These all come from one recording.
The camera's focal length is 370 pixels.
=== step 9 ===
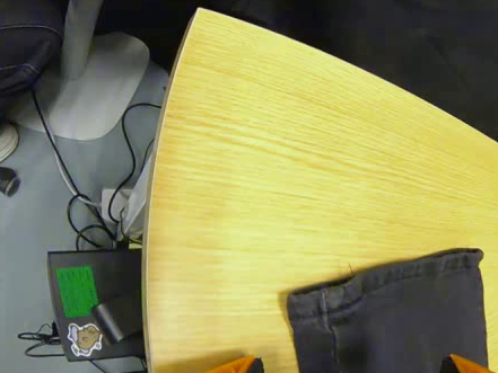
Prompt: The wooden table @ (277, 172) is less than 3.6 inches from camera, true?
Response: no

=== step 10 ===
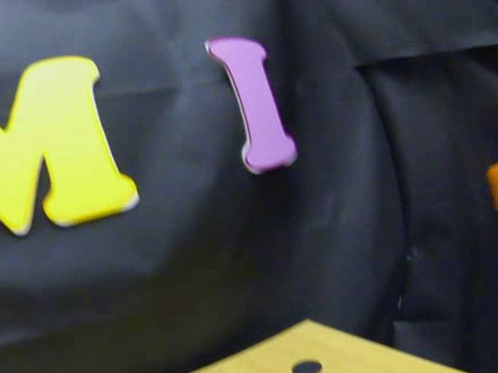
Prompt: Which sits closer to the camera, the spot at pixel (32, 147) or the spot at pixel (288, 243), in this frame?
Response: the spot at pixel (32, 147)

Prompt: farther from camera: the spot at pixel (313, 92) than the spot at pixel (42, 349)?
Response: yes

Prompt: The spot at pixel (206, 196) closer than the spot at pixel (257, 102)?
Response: yes

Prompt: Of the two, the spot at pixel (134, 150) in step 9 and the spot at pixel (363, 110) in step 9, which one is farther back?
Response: the spot at pixel (134, 150) in step 9

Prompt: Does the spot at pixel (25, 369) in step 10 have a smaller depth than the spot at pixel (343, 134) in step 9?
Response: no

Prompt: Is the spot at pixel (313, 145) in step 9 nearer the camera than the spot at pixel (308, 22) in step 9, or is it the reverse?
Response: the spot at pixel (313, 145) in step 9

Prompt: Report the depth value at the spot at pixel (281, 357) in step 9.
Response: approx. 6 inches

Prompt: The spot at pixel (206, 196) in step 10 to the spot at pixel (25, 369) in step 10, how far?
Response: approx. 14 inches

